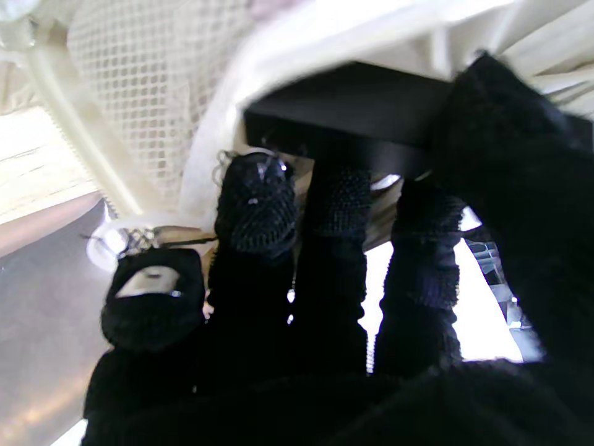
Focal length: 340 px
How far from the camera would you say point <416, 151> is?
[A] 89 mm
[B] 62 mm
[A] 89 mm
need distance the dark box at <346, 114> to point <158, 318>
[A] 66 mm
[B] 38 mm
[A] 66 mm
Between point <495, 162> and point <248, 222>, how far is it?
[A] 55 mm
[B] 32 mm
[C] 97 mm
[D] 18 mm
[A] 55 mm
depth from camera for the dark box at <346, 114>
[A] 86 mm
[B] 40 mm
[A] 86 mm
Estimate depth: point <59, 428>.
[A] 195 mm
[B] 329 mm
[B] 329 mm
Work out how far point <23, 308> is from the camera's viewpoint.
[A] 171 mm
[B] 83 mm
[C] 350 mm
[C] 350 mm
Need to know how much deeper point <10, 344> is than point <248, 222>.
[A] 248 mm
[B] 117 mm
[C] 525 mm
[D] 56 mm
[A] 248 mm
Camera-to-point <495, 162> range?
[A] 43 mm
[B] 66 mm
[B] 66 mm
